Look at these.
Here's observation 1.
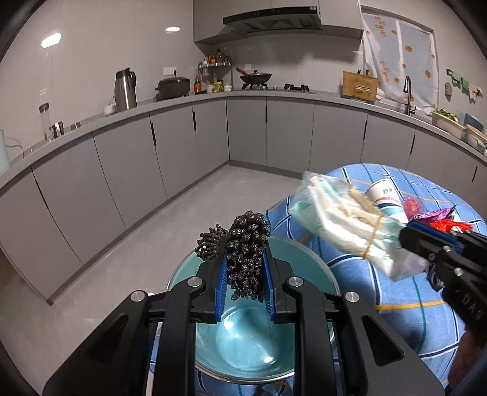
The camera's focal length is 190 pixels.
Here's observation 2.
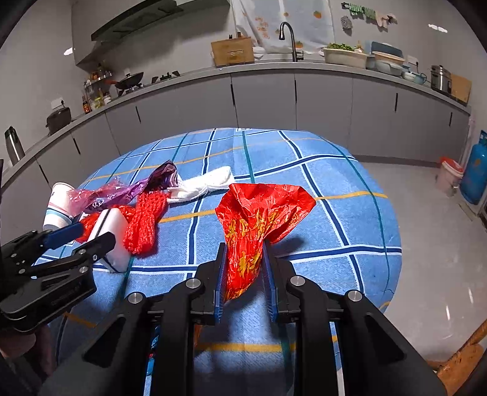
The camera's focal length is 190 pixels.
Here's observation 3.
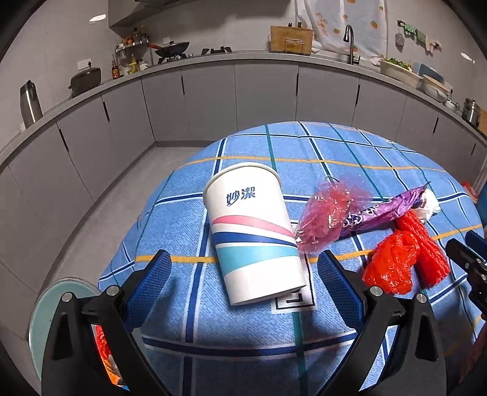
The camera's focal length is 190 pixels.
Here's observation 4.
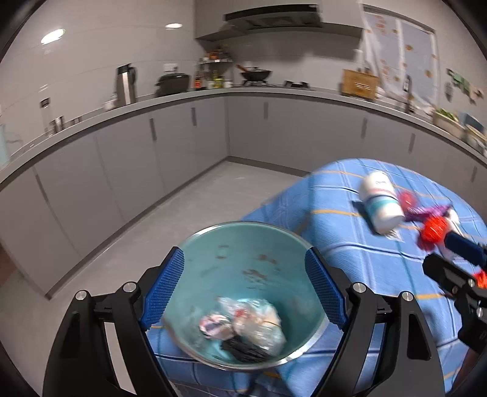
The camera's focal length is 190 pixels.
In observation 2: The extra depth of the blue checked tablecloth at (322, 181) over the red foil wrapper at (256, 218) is 0.13 metres.
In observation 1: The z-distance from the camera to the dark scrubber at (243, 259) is 0.10 metres.
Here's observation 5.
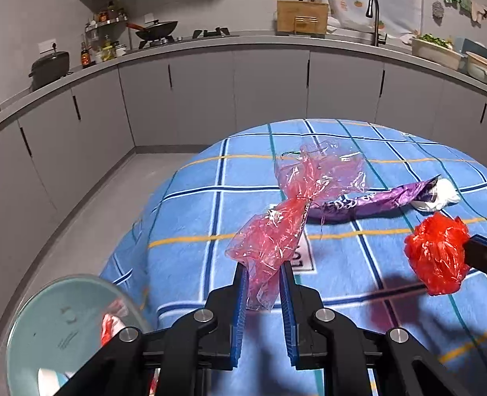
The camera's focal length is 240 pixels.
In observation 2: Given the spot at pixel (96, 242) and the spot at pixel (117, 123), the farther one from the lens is the spot at pixel (117, 123).
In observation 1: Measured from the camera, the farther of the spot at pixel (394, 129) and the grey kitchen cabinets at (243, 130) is the grey kitchen cabinets at (243, 130).
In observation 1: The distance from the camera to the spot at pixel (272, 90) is 1.37 metres.
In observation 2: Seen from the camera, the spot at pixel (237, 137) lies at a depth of 0.41 metres.
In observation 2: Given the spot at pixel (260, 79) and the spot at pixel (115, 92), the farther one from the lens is the spot at pixel (115, 92).
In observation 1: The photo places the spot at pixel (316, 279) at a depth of 0.24 metres.
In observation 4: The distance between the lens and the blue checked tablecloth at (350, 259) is 0.21 metres.
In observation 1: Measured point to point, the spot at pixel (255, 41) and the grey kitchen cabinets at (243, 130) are 1.18 metres apart.
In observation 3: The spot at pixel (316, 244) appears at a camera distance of 0.13 metres.
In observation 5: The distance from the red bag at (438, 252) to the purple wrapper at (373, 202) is 0.13 metres.
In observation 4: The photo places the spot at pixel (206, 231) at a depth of 0.29 metres.
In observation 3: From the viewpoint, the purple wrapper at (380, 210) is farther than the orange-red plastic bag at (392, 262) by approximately 0.05 metres.
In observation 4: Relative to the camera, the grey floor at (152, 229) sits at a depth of 1.15 metres.
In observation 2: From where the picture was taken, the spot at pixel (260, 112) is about 1.27 metres away.
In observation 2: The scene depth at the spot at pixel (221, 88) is 1.18 metres.
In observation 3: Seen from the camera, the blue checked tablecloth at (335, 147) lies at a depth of 0.31 metres.
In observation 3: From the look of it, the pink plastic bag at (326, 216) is 0.13 metres from the camera.
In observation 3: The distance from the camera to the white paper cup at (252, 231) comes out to 0.11 metres.
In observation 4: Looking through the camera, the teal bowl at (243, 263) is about 0.34 metres away.
